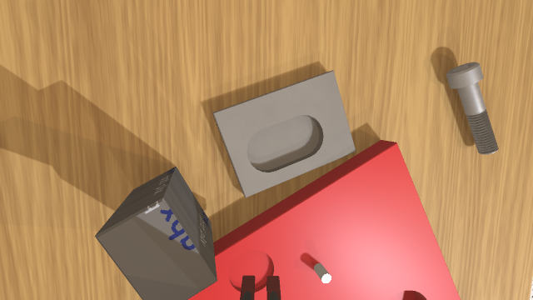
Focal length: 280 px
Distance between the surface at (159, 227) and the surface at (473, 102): 20.3 centimetres
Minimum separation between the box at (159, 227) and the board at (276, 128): 2.5 centimetres
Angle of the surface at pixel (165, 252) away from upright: 90 degrees
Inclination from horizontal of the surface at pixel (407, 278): 0 degrees
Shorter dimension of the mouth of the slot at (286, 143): 2.6 centimetres
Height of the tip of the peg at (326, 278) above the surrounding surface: 1.2 centimetres
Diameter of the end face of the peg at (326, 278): 0.6 centimetres
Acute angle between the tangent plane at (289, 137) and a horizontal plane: 0 degrees
